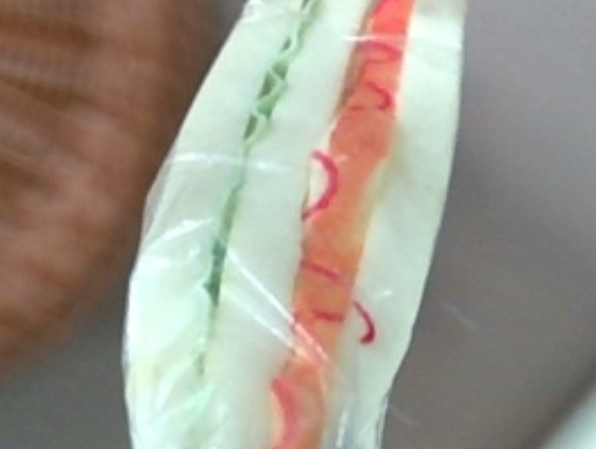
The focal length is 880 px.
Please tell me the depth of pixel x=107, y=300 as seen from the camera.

13.3 inches

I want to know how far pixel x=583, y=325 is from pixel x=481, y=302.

1.5 inches

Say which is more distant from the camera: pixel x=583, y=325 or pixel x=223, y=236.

pixel x=583, y=325

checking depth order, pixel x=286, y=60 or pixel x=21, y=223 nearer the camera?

pixel x=286, y=60

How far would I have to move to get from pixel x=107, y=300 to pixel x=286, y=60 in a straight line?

8.0 inches

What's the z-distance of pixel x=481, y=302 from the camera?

12.8 inches

